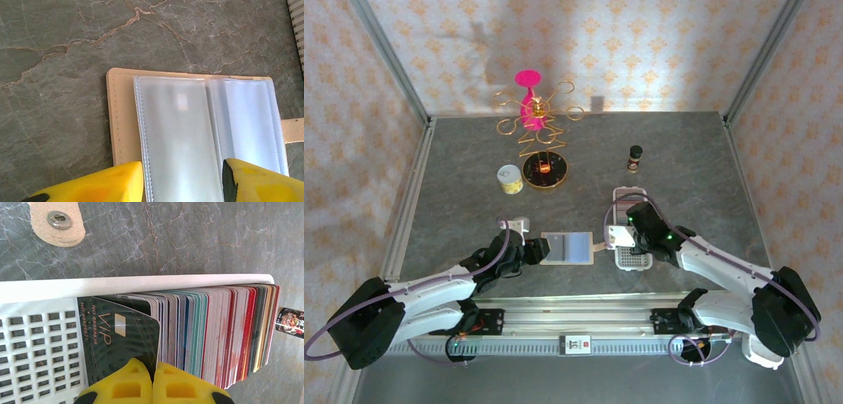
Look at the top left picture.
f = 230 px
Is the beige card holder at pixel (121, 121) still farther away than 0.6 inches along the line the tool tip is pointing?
Yes

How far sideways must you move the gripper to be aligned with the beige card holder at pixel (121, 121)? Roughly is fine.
3 centimetres left

